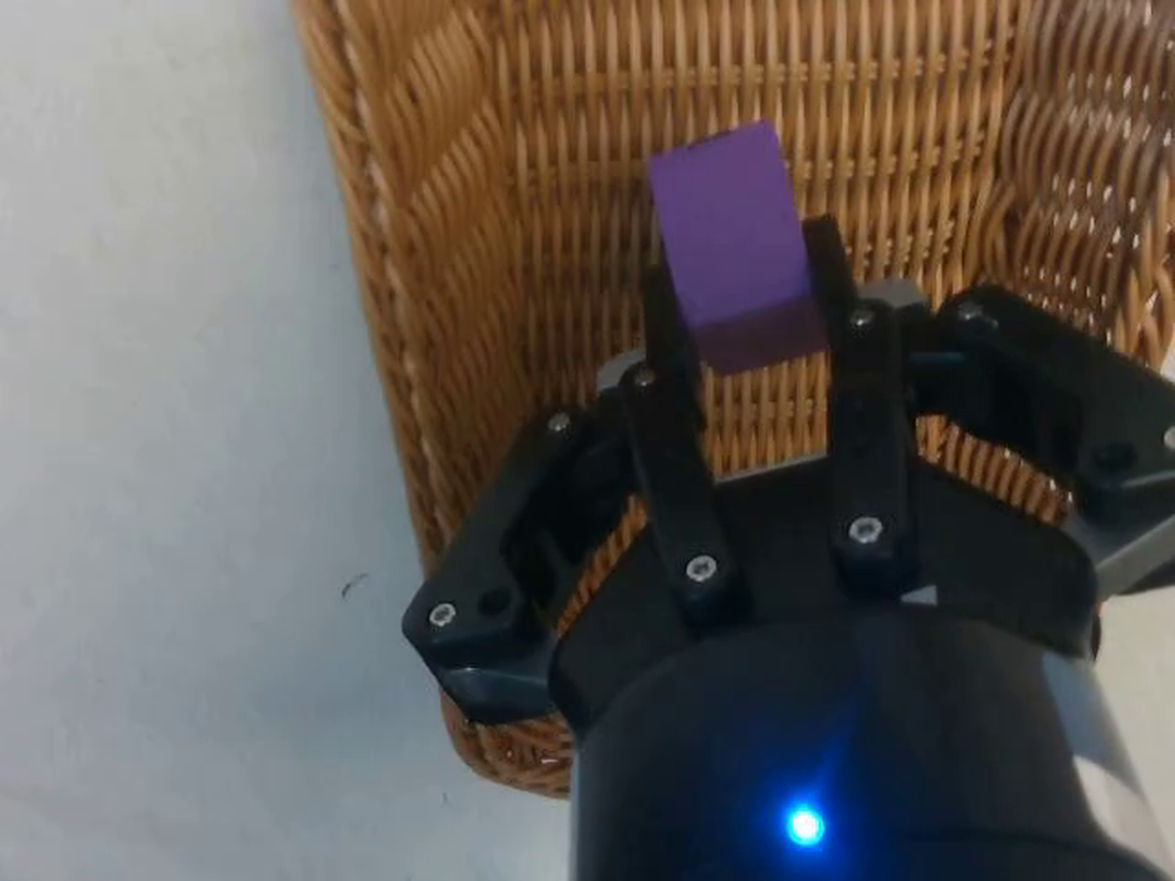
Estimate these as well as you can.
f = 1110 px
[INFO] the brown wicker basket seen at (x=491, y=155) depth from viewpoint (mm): 284
